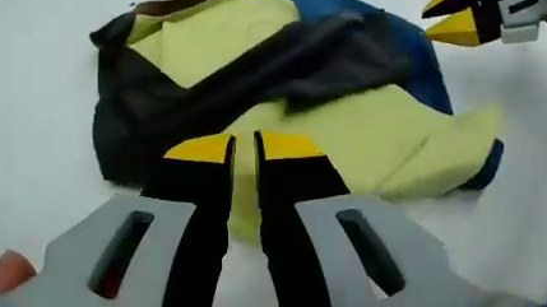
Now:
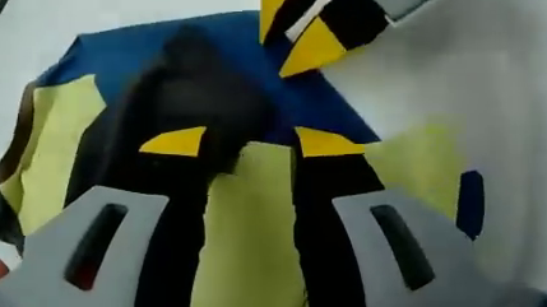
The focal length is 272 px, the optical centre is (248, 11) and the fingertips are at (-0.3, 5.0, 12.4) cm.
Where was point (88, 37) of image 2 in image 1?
out of view
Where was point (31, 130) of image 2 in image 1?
[204, 0]
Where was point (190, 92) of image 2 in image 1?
[370, 43]
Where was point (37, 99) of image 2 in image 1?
out of view
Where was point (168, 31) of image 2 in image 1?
[362, 6]
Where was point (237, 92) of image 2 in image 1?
[396, 56]
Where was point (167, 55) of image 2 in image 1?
[363, 19]
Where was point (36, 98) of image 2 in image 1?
out of view
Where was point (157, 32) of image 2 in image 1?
[352, 2]
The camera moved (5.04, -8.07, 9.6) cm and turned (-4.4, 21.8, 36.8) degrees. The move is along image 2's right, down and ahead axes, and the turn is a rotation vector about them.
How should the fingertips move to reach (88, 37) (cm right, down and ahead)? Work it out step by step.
Match in image 1: out of view, so can't triangulate
Depth ≈ 23.8 cm
Right of the camera ≈ -16.0 cm
Down from the camera ≈ 2.6 cm
From the fingertips = (right, down, depth) − fingertips = (-16.0, 2.6, 23.8) − (-0.3, 5.0, 12.4) = (-15.7, -2.4, 11.4) cm
Is that point where the fingertips would close? no
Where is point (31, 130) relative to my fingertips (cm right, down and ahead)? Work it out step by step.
Match in image 1: (204, 0)
Lens distortion: too large to triangulate
Depth ≈ 18.5 cm
Right of the camera ≈ -21.6 cm
Down from the camera ≈ 11.8 cm
From the fingertips = (right, down, depth) − fingertips = (-21.6, 11.8, 18.5) − (-0.3, 5.0, 12.4) = (-21.3, 6.8, 6.1) cm
Is that point where the fingertips would close? no
